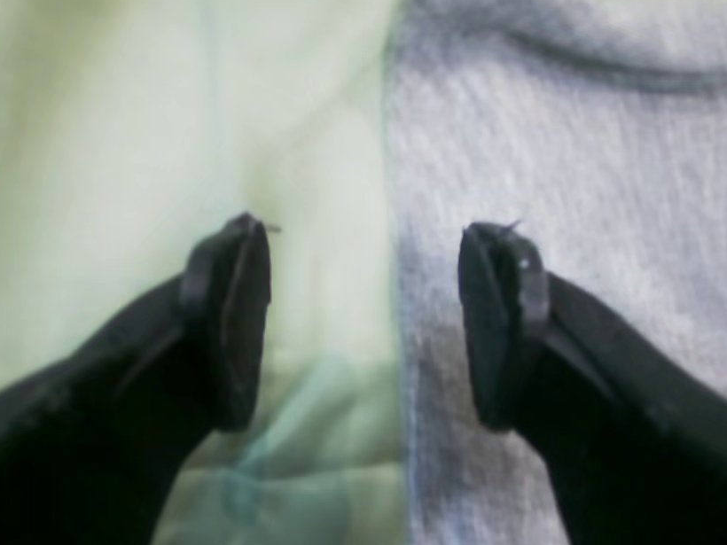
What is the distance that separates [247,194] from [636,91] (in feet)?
0.461

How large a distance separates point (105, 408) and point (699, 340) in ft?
0.543

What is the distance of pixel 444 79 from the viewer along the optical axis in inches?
6.82

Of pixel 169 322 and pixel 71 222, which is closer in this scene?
pixel 169 322

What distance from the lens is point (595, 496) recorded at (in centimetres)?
7.0

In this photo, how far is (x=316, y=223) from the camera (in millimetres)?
160

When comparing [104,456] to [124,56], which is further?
[124,56]

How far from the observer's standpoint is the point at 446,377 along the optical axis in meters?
0.147

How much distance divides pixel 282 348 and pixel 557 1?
15.3cm

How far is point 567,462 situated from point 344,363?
0.271ft

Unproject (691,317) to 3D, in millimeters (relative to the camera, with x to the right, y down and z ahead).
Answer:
(105, 15, 152)

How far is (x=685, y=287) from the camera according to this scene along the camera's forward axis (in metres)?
0.154

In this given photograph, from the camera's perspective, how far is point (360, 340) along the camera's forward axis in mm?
150

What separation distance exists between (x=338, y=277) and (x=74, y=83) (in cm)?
11.8

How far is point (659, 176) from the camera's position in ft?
0.534

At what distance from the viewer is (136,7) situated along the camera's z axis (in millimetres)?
182

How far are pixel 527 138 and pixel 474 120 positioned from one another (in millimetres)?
19

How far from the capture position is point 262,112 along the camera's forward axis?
17.0 centimetres

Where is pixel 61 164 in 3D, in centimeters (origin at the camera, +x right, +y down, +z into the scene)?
(-10.2, -3.6, 16.5)

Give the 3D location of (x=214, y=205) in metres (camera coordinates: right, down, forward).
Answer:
(-0.050, -0.022, 0.162)

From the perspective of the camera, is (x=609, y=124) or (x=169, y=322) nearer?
(x=169, y=322)
